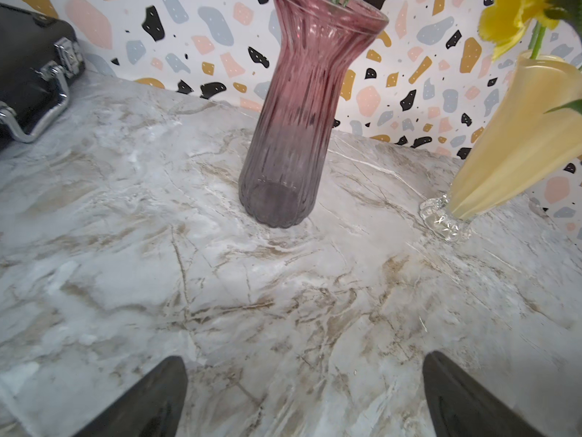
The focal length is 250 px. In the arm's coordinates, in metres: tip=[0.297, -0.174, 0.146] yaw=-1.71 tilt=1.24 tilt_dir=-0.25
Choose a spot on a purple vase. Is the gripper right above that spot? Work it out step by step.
Purple vase: pixel (328, 32)
Where the gripper would land: (250, 418)
Gap right in the picture ≈ 0.000 m
Gap up in the picture ≈ 0.192 m
Picture right, in the arm's axes = (cos(yaw), sin(yaw)) = (cos(-1.71), sin(-1.71)) = (-0.139, -0.990)
Picture up, in the arm's axes = (-sin(yaw), cos(yaw)) = (0.990, -0.139)
Move = gap right × picture right + gap up × picture up = 0.000 × (-0.139, -0.990) + 0.192 × (0.990, -0.139) = (0.190, -0.027) m
Goal = tip + move = (0.297, -0.174) + (0.190, -0.027) = (0.487, -0.201) m
Length of the move = √(0.190² + (-0.027)²) = 0.192 m
Lined up (within 0.02 m)? 0.192 ≥ 0.02, so no
